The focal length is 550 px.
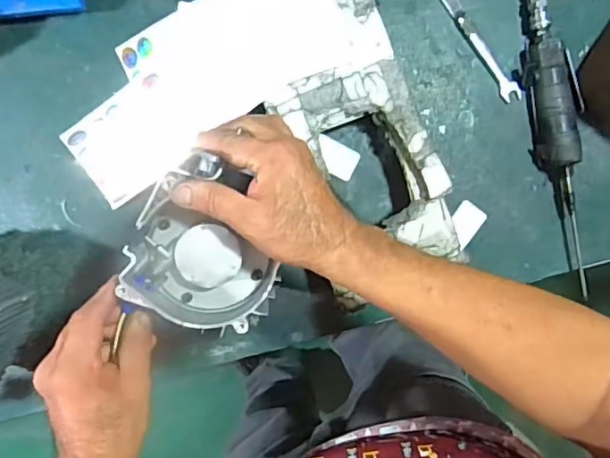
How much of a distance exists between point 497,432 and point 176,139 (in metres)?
0.440

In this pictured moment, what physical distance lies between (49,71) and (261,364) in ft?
2.628

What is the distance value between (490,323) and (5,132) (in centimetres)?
54.7

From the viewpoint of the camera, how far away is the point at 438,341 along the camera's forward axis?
1.236 ft

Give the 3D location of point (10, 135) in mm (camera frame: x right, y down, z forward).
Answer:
(-313, -99, 631)

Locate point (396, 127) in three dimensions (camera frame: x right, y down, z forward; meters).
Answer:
(0.098, -0.106, 0.576)

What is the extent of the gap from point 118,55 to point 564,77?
0.488m

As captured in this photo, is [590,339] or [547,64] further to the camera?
[547,64]

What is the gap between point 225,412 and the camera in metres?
1.390

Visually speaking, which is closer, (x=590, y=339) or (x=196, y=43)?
(x=590, y=339)

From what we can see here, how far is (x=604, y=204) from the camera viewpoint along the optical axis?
642mm

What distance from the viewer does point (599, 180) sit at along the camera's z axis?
638 millimetres

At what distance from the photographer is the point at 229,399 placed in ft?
4.577

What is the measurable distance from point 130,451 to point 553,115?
0.539 m

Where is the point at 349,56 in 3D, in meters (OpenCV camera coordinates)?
(0.046, -0.173, 0.560)

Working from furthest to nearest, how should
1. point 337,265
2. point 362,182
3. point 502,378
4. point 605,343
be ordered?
1. point 362,182
2. point 337,265
3. point 502,378
4. point 605,343

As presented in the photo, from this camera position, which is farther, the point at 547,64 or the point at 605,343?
the point at 547,64

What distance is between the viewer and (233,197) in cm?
41.0

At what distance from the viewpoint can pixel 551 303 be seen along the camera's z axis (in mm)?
354

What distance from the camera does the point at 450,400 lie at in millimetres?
565

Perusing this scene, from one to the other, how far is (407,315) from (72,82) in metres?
0.463

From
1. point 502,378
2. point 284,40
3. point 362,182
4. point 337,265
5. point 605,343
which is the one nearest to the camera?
point 605,343

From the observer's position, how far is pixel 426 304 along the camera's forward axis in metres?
0.371
